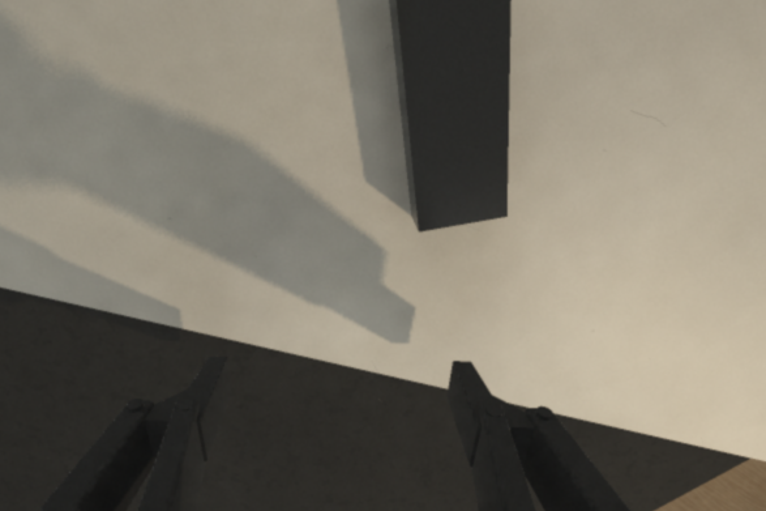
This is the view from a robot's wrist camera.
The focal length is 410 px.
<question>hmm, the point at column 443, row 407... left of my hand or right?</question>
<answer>right</answer>
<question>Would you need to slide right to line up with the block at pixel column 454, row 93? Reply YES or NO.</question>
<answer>YES</answer>
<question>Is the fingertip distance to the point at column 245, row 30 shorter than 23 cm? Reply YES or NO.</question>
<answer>YES</answer>
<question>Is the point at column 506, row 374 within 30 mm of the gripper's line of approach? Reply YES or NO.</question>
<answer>NO</answer>
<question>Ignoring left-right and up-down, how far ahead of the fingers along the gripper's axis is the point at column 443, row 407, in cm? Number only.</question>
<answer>2.1</answer>
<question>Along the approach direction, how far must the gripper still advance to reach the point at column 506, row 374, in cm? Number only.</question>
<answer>1.9</answer>
